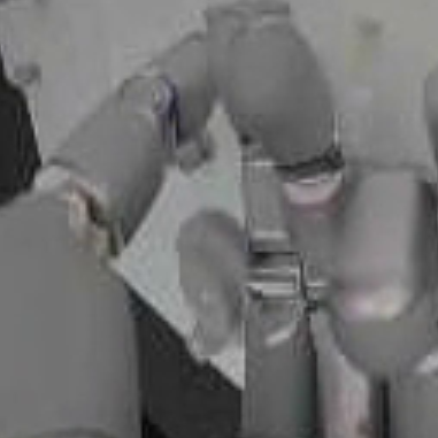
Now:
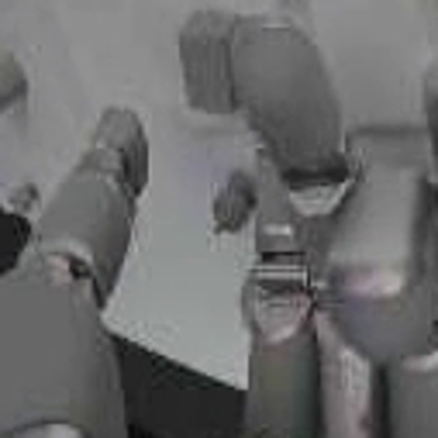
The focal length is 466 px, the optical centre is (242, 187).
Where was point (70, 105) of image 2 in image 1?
[85, 13]
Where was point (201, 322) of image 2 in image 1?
[148, 245]
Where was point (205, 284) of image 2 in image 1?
[158, 212]
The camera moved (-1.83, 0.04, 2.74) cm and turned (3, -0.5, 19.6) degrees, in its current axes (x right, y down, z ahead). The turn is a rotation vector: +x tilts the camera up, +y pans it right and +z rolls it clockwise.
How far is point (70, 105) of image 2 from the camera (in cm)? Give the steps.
In image 1: (85, 13)
Lens distortion: too large to triangulate
Depth by eye ≈ 20.0 cm
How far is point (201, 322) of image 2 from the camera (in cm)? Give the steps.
In image 1: (148, 245)
Lens distortion: too large to triangulate
Depth by eye ≈ 26.4 cm
